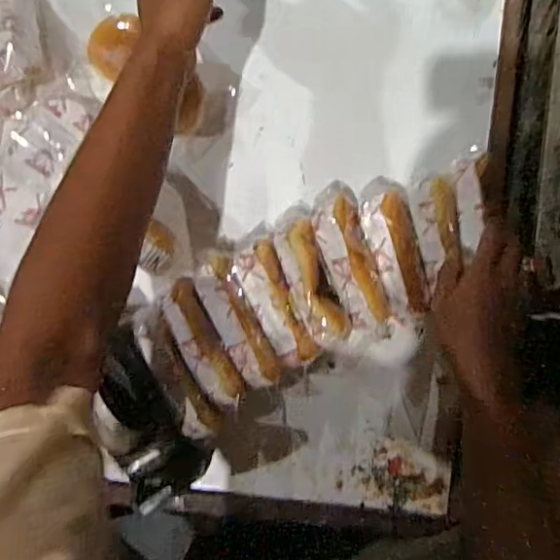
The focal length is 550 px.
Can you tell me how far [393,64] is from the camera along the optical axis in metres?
0.599

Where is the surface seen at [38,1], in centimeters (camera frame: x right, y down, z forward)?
(-25.9, -29.9, 60.3)

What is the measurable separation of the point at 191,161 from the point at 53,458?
0.385 m

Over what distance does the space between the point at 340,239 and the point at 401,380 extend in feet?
0.582

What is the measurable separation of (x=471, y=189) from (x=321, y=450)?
12.75 inches

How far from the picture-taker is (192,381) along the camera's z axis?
55.8cm

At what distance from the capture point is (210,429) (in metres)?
0.554

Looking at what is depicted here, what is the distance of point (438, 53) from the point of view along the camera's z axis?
0.599 meters

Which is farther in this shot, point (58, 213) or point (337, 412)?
point (337, 412)

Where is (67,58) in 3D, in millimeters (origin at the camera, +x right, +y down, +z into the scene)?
(-233, -243, 616)

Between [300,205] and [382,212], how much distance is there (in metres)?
0.101

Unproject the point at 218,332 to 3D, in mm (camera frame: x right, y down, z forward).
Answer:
(-62, 52, 557)

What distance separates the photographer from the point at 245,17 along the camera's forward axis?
61.2 cm

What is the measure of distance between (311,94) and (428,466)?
433 mm

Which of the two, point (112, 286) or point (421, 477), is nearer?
point (112, 286)

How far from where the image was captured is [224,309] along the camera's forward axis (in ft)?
1.811

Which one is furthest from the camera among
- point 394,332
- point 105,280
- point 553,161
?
point 394,332

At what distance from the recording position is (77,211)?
1.276 feet

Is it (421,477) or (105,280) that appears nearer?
(105,280)

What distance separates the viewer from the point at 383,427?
0.607 m

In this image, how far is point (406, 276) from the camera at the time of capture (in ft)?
1.781

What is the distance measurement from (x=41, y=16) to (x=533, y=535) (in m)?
0.714

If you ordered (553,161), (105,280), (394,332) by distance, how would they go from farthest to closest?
1. (394,332)
2. (553,161)
3. (105,280)
